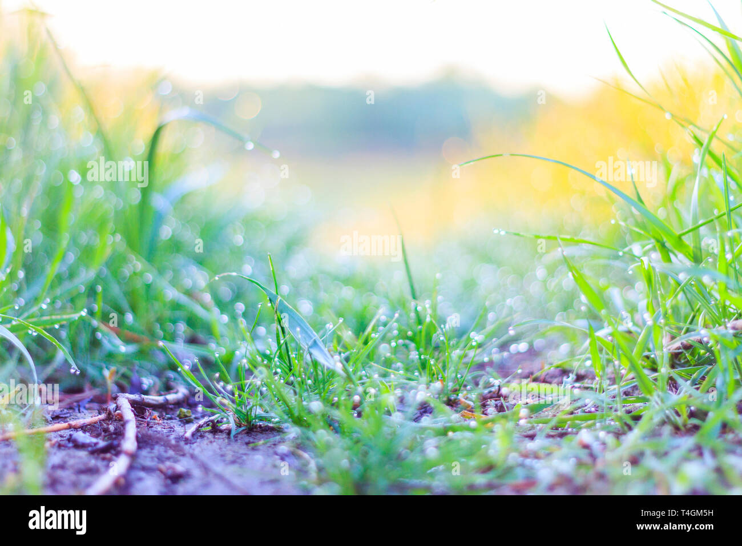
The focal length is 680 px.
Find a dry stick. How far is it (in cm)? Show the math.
Pixel: (132, 433)
Opposite edges: (93, 494), (178, 385)
Size in pixels = √((178 − 93)² + (494 − 385)²) = 138 px
Physical size ≈ 4.7 cm
Distance = focal length × physical size / size in pixels = 680 × 4.7 / 138 = 23.2 cm
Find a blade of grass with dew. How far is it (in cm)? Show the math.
Pixel: (616, 192)
Opposite edges: (462, 163), (692, 249)
Size in pixels = √((692 − 462)² + (249 − 163)²) = 246 px
Physical size ≈ 8.6 cm
Distance = focal length × physical size / size in pixels = 680 × 8.6 / 246 = 23.8 cm
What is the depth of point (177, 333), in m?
0.336
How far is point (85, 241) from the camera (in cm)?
34.3
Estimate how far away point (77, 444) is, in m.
0.232
